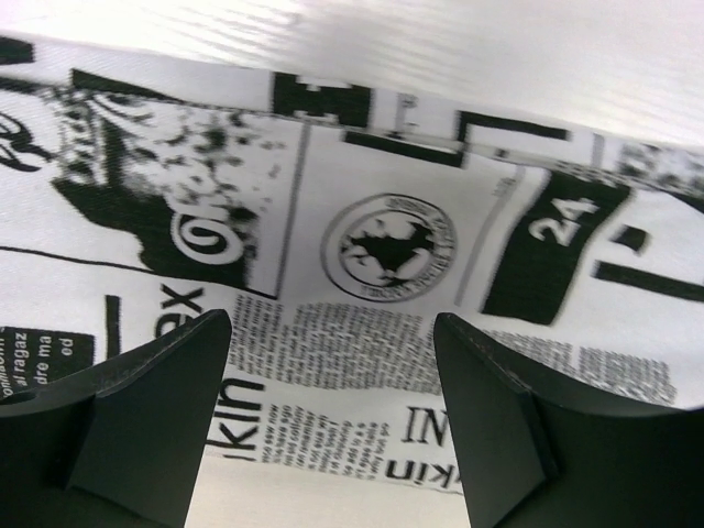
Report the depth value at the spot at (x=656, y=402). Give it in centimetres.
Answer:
Around 19.0 centimetres.
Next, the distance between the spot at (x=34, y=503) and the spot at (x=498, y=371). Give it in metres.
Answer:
Roughly 0.084 metres in a straight line.
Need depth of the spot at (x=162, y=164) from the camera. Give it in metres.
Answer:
The depth is 0.146 metres.
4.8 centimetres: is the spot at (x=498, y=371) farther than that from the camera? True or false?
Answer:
true
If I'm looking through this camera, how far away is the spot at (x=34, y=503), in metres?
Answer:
0.061 metres from the camera.
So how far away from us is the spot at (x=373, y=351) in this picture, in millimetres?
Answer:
Maybe 179 millimetres.
